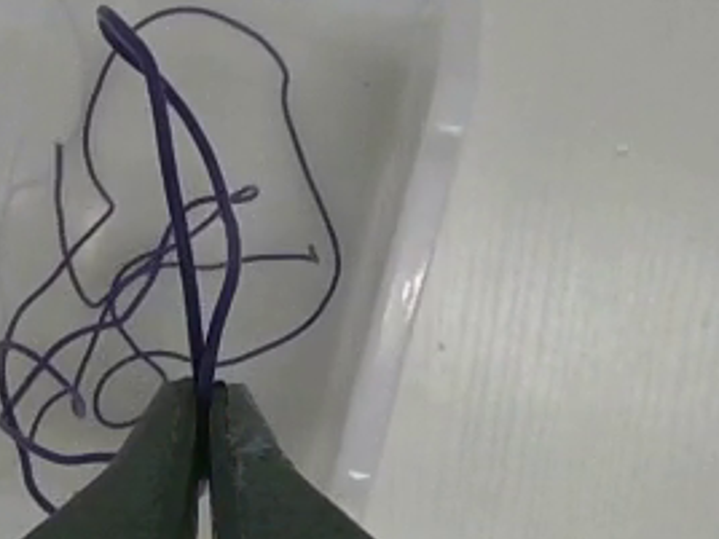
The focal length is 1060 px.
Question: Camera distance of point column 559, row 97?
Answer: Maybe 34.3 cm.

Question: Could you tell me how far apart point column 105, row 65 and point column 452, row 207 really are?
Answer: 12.0 cm or so.

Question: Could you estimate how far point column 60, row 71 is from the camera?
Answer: 33.2 cm, roughly.

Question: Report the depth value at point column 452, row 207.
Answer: The depth is 34.3 cm.

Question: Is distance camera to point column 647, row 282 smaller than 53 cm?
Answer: yes

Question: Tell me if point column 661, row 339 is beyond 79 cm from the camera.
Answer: no

